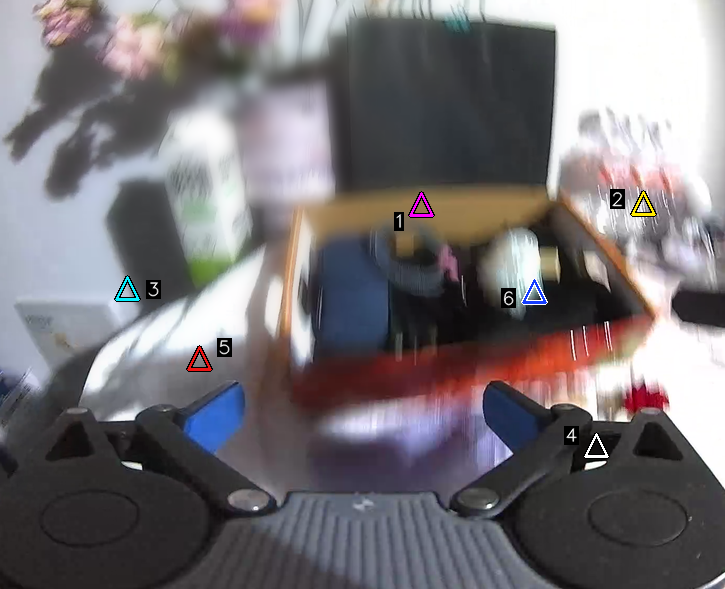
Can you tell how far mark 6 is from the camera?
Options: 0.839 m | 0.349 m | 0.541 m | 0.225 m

0.349 m

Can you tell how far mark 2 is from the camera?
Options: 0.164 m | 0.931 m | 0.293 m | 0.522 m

0.522 m

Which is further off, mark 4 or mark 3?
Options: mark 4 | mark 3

mark 3

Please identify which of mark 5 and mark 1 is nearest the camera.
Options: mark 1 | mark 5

mark 5

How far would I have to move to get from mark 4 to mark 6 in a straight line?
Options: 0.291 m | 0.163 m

0.291 m

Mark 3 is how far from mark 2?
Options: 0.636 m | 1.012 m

1.012 m

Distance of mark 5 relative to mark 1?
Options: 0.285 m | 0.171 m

0.285 m

